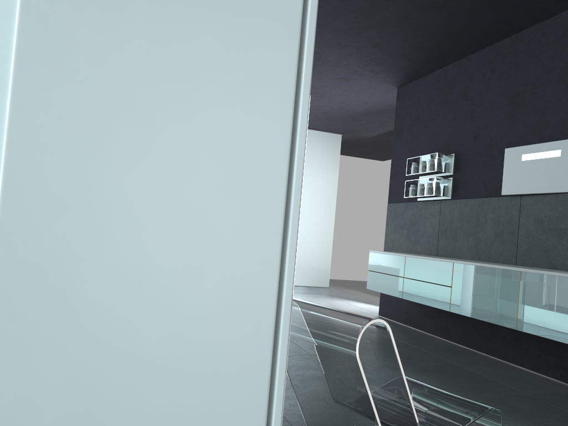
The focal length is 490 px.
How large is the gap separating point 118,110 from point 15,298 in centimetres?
27

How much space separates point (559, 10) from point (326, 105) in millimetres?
4924

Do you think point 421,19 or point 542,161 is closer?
point 542,161

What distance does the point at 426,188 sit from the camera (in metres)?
6.79

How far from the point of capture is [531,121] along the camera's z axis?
17.8 ft

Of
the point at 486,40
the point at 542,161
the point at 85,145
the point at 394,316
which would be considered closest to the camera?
the point at 85,145

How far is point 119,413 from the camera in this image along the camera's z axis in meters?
0.65

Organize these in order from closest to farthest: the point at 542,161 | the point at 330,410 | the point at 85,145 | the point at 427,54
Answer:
the point at 85,145 → the point at 330,410 → the point at 542,161 → the point at 427,54

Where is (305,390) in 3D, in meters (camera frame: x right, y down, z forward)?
(0.11, 0.87, 2.56)

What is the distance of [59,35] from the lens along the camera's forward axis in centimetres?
62

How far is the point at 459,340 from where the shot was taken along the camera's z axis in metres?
6.22

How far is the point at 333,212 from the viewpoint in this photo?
39.5ft

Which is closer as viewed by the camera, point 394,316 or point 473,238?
point 473,238

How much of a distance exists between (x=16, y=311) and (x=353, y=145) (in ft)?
43.1

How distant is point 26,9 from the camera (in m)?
0.61

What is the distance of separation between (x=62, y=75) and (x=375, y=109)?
9433 mm

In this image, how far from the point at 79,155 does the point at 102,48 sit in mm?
144

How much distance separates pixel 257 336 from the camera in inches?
28.0

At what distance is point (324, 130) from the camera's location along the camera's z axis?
11819 mm

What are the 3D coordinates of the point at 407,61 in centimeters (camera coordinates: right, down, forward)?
(175, -229, 695)

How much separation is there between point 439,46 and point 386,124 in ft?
14.4

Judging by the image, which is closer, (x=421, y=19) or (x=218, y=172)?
(x=218, y=172)

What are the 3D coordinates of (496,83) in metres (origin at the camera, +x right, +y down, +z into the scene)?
(2.60, -1.72, 6.02)
